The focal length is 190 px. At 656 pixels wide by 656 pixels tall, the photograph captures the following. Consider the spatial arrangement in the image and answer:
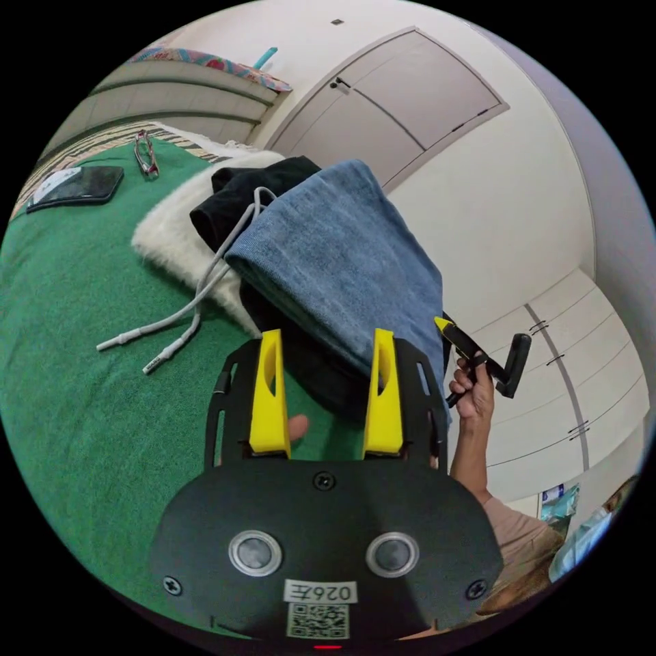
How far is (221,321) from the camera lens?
20.0 cm

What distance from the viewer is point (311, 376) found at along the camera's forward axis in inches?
9.04

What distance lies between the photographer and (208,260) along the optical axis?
0.573 ft

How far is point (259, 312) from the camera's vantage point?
0.20 metres

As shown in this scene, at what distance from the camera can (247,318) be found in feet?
0.67

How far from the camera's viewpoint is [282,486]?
0.146 ft

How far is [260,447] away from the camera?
0.06 metres

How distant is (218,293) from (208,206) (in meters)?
0.09

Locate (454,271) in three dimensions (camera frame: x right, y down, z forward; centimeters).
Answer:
(129.7, -65.6, 170.0)

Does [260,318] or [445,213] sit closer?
[260,318]

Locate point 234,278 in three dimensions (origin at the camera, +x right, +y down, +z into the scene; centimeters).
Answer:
(-10.3, -6.0, 18.8)

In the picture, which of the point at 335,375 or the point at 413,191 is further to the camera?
the point at 413,191

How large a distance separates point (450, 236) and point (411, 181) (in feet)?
2.10

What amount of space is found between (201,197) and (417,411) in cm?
30.4

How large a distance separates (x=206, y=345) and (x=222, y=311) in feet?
0.15

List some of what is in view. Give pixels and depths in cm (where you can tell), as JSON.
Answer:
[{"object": "grey drawstring", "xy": [199, 294], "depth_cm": 16.5}, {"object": "black garment", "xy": [253, 188]}, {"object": "folded blue jeans", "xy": [341, 266]}, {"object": "metal clip", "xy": [145, 151]}, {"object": "black phone", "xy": [78, 185]}, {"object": "white fluffy folded cloth", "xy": [170, 236], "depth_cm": 14.9}]

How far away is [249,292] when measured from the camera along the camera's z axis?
19.3 centimetres
